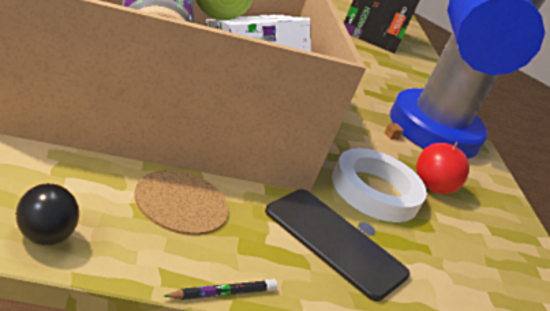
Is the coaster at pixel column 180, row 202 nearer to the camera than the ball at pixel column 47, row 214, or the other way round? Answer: ball
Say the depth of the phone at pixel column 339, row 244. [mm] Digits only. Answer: 756
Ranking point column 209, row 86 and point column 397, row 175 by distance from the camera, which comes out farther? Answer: point column 397, row 175
